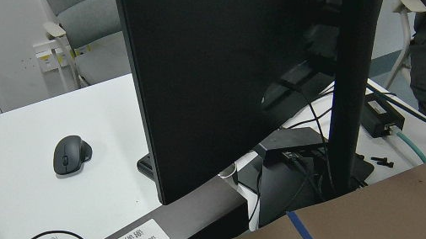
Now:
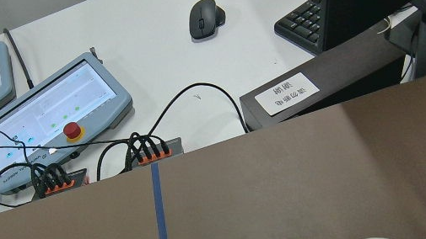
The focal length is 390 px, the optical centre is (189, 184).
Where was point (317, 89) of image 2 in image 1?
[167, 237]
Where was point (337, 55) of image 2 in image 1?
[187, 201]
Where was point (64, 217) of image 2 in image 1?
out of view
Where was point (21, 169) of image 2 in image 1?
out of view
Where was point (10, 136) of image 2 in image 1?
out of view
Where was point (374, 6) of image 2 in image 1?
[206, 164]
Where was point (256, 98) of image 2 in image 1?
out of view
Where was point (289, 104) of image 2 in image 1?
out of view
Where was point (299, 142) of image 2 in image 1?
out of view
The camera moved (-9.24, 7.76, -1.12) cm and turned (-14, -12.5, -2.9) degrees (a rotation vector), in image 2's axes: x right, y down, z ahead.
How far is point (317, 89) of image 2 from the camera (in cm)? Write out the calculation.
Same point in image 1: (167, 237)
Lens distortion: small
Without the rotation = (167, 237) rotated by (14, 12.5, 2.9) degrees = (253, 142)
Parallax in x = 253 - 317 = -64 px
Pixels from centre = 253 - 189 = 64 px
Depth = (focal length * move right - pixels from centre * move ahead) / parallax = (390 * (-9.24) - 64 * (-1.12)) / (-64) = (-3603.6 - (-71.68)) / (-64) = -3531.92 / (-64) = 55.2 cm
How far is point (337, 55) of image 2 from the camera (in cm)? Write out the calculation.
Same point in image 1: (187, 201)
Lens distortion: small
Without the rotation = (187, 201) rotated by (14, 12.5, 2.9) degrees = (276, 106)
Parallax in x = 276 - 337 = -61 px
Pixels from centre = 276 - 189 = 87 px
Depth = (focal length * move right - pixels from centre * move ahead) / parallax = (390 * (-9.24) - 87 * (-1.12)) / (-61) = (-3603.6 - (-97.44)) / (-61) = -3506.16 / (-61) = 57.5 cm
